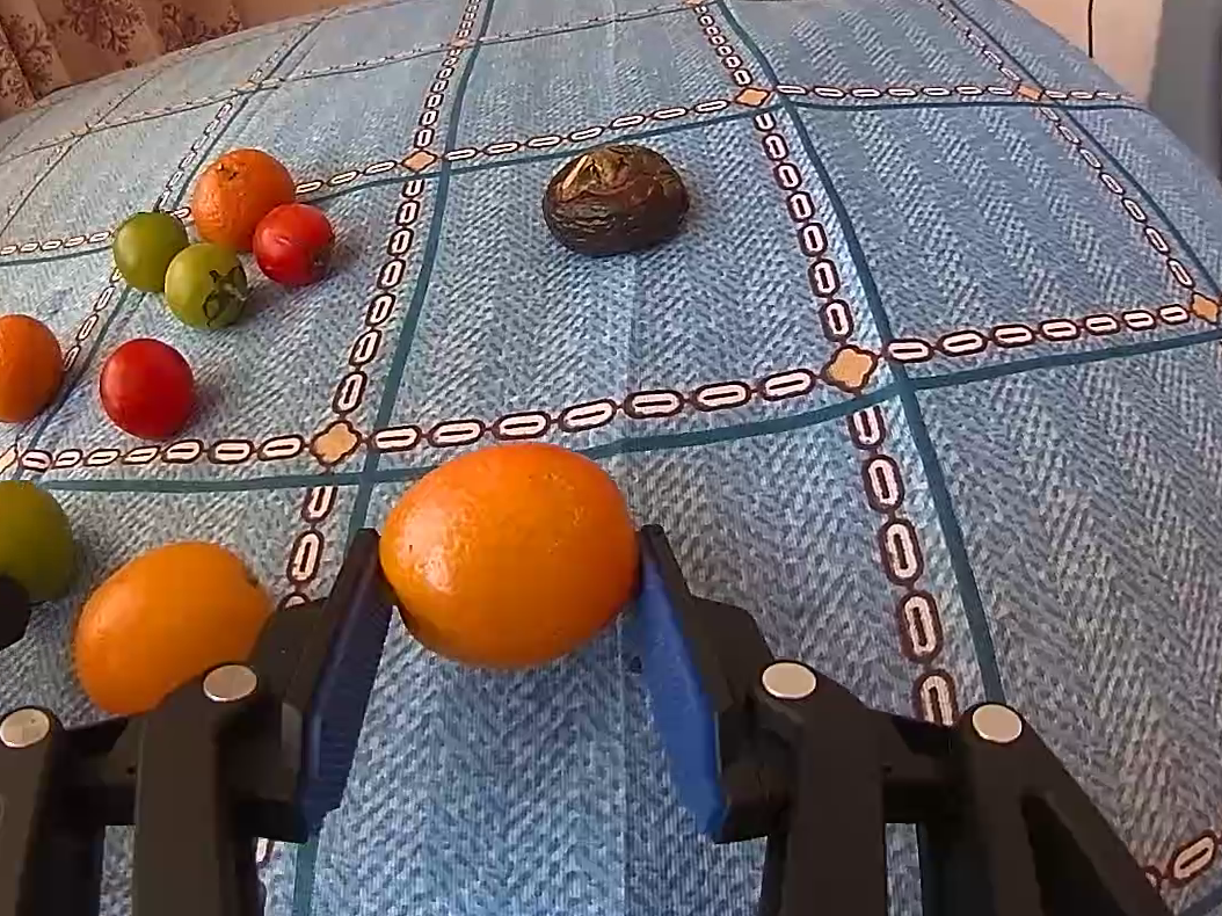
In the real world, how wide is the dark brown fruit at pixel 616,197?
about 0.041 metres
Estimate the true distance between the blue checked cloth at pixel 964,386 and the smooth oval orange fruit at pixel 9,365.
about 0.276 metres
Camera-to-blue checked cloth range?
about 0.142 metres
